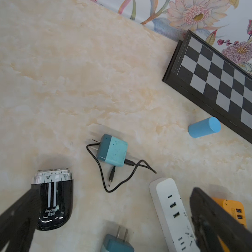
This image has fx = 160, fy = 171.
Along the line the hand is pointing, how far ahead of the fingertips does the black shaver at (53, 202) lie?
7.0 centimeters
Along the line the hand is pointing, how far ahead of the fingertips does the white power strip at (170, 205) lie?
10.1 centimeters
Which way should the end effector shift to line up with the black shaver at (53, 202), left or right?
Left
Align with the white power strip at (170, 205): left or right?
Right
